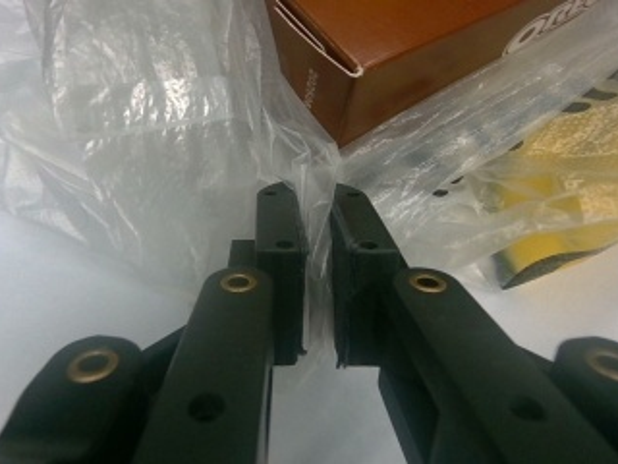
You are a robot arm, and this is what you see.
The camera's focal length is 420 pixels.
Tell me the distance between the camera and the surface at (539,267).
around 12cm
Depth check: which is nearer the camera, the surface at (105,51) or the surface at (114,347)?
the surface at (114,347)
Please report the distance between the lens and the surface at (503,418).
around 5cm
